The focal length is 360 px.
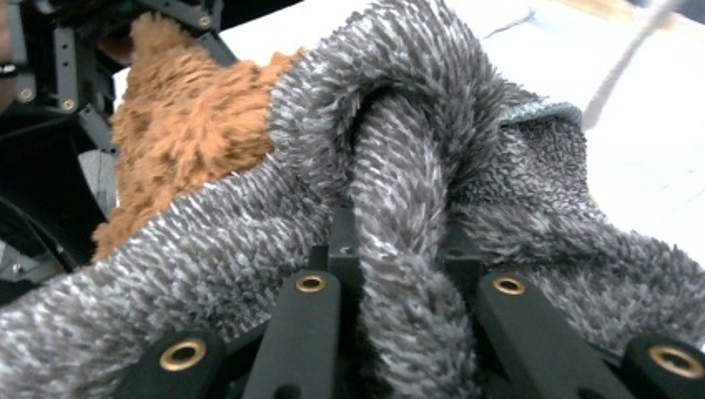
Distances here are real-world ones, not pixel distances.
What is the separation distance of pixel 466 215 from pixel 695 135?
0.851 ft

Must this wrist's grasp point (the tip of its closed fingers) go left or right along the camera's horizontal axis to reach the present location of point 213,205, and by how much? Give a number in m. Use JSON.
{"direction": "left", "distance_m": 0.048}

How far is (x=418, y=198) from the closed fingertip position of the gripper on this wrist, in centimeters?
3.5

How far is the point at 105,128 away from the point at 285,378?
208 mm

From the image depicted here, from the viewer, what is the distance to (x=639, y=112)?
10.75 inches

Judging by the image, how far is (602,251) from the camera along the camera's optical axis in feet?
0.294

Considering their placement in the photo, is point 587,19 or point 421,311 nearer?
point 421,311

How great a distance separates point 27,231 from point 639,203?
157.8 centimetres

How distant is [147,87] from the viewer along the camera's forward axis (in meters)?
0.205

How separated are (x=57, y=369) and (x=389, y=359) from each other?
0.068 meters

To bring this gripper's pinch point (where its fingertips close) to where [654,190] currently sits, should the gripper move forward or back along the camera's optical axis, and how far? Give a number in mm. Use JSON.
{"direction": "forward", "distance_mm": 115}

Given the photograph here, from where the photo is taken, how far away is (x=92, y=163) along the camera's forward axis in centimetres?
156.3

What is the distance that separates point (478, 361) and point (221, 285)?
60 millimetres

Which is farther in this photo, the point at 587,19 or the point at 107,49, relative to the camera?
the point at 587,19

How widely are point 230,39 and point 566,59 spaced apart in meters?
0.410

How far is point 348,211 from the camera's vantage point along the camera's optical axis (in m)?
0.095

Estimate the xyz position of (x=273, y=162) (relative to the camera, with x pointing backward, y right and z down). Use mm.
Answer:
(-111, -24, -11)

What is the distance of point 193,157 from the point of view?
0.507 ft

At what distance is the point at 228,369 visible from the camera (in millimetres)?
60

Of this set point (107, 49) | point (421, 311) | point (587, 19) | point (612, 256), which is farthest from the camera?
point (587, 19)

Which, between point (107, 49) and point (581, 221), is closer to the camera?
point (581, 221)

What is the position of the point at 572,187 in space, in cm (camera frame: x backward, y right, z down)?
(-11.0, 6.8, -0.4)

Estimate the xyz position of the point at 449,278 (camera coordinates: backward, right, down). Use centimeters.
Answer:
(-7.8, 2.1, 1.7)

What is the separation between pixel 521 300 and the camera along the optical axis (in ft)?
0.216

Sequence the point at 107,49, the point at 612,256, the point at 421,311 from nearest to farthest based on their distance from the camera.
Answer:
the point at 421,311 → the point at 612,256 → the point at 107,49

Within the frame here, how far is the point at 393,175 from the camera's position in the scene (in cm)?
7.9

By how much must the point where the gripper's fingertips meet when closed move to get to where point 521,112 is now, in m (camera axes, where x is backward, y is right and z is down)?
(-0.006, 0.047, -0.035)
